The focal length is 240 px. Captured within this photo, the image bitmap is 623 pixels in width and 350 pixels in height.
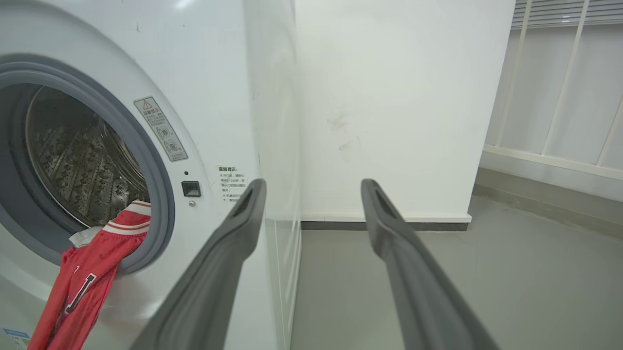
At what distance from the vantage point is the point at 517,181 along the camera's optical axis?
130.9 centimetres

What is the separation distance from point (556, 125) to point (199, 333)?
1684 mm

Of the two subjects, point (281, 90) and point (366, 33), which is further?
point (366, 33)

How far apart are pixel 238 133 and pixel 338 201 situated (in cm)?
77.4

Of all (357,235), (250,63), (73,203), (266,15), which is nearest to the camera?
(250,63)

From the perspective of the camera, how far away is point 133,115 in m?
0.288

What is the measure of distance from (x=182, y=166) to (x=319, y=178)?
69.1 centimetres

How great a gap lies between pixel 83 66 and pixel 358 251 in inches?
35.48

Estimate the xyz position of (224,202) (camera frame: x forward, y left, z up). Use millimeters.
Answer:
(302, 108, -38)

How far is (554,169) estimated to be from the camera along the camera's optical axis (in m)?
1.234

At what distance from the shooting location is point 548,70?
1.111 metres

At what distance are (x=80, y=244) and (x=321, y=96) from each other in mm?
745

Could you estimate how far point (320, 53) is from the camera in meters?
0.803

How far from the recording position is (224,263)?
72 mm

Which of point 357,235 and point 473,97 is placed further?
point 357,235

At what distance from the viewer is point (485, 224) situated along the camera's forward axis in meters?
1.055

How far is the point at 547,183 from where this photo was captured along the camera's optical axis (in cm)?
127.4

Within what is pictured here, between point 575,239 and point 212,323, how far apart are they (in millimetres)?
1433

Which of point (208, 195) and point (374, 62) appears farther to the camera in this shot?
point (374, 62)

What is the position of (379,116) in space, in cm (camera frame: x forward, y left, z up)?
(86.6, -25.0, 20.2)

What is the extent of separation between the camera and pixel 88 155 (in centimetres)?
64.0

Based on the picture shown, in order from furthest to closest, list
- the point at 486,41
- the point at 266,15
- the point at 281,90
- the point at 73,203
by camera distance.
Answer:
1. the point at 486,41
2. the point at 73,203
3. the point at 281,90
4. the point at 266,15

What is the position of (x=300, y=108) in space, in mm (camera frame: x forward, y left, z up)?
(874, 36, 234)
